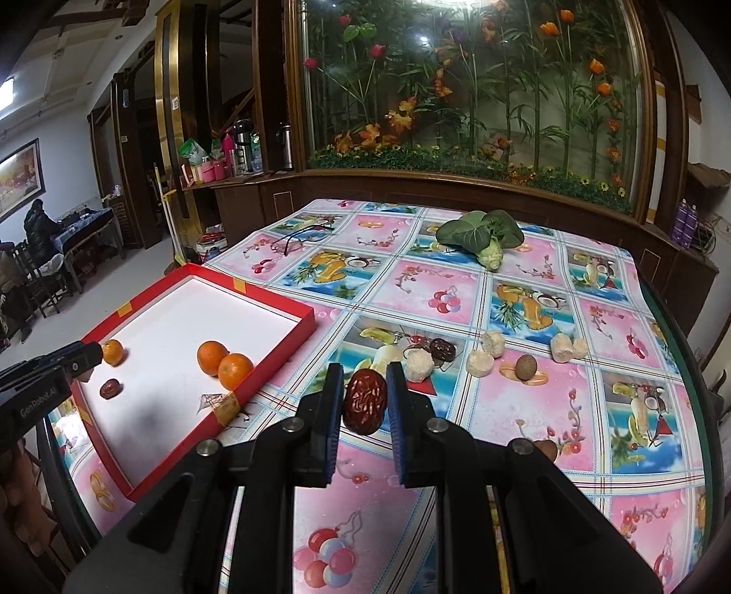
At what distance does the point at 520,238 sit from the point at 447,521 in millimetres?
445

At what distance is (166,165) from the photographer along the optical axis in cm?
169.8

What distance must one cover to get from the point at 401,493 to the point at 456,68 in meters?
1.406

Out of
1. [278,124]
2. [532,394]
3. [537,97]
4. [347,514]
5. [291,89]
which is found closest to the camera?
[347,514]

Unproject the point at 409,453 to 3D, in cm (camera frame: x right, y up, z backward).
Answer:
(1.3, -4.0, -6.6)

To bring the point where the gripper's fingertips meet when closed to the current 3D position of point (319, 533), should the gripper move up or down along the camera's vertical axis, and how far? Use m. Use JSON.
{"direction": "down", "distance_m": 0.114}

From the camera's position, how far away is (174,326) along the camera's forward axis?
11.84 inches

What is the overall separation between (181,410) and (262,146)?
1613mm

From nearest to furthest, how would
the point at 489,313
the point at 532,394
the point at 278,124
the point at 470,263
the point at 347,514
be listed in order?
the point at 347,514 < the point at 532,394 < the point at 489,313 < the point at 470,263 < the point at 278,124

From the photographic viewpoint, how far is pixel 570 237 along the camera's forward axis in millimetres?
434

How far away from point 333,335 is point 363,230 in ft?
0.975

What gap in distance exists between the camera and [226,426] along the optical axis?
0.669ft

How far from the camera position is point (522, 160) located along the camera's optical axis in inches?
39.57

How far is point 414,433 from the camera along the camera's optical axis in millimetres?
72

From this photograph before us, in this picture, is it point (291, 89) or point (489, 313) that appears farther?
point (291, 89)

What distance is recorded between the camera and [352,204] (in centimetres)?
63.3

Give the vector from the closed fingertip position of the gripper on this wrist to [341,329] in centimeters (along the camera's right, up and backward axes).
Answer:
(-2.4, 0.6, -17.6)

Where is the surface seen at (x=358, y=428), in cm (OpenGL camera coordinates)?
(-0.1, -5.0, -10.3)

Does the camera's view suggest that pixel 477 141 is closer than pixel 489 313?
No

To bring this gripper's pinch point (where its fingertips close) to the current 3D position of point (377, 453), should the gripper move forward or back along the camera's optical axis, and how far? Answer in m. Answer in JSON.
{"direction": "forward", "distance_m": 0.057}

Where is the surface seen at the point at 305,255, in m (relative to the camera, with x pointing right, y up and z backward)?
(-0.095, 0.078, -0.466)

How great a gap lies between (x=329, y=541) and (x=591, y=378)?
11.14 inches

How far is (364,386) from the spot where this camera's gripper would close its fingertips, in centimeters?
2.0

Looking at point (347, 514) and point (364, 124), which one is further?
point (364, 124)

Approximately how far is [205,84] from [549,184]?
239.6cm

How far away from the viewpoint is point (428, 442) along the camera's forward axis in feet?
0.229

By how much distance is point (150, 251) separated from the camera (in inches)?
107.44
